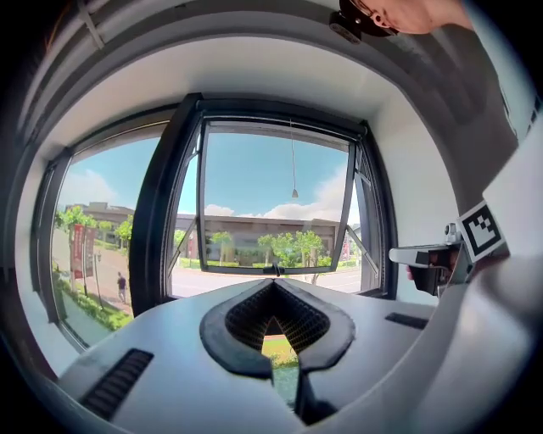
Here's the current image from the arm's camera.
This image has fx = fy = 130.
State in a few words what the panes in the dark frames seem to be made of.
Clear glass

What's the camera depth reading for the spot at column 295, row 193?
roughly 62.1 cm

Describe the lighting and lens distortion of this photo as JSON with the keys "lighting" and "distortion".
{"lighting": "bright daylight from outside", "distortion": "strong fisheye curvature"}

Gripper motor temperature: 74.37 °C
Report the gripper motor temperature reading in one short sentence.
The gripper motor temperature is 74.37 °C.

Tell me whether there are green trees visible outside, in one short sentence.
Yes, there are green trees visible outside.

